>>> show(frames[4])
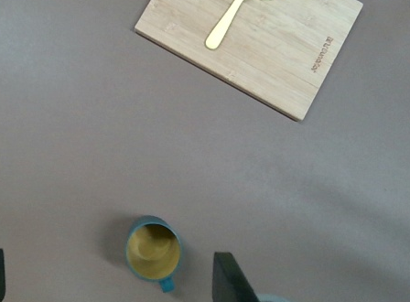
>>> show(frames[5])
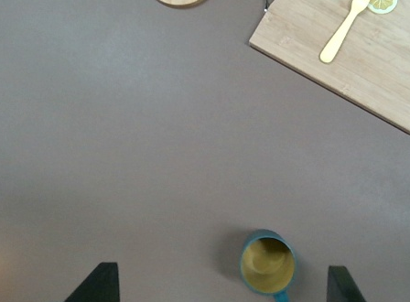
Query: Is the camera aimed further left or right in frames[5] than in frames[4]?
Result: Left
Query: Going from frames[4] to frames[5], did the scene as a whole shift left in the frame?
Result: No
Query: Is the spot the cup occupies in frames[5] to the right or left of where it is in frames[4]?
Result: Right
